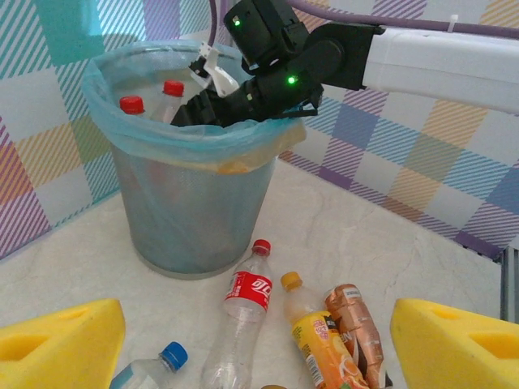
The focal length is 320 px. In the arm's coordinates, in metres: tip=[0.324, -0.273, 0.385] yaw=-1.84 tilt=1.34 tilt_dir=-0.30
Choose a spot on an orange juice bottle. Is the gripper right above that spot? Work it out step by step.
Orange juice bottle: pixel (334, 370)
Where the gripper would land: below the picture
Offset right in the picture: about 0.131 m
Offset up in the picture: about 0.112 m
Picture right, in the arm's axes = (cos(yaw), sin(yaw)) = (cos(-1.84), sin(-1.84)) = (-0.266, -0.964)
Picture up, in the arm's axes = (-sin(yaw), cos(yaw)) = (0.964, -0.266)
Move = offset right * picture right + offset up * picture up = 0.131 * (-0.266, -0.964) + 0.112 * (0.964, -0.266) = (0.073, -0.156) m
Goal = tip + move = (0.324, -0.273) + (0.073, -0.156) = (0.397, -0.429) m
Distance to move = sqrt(0.073^2 + (-0.156)^2) = 0.172 m
Lined up (within 0.02 m)? 0.172 >= 0.02, so no
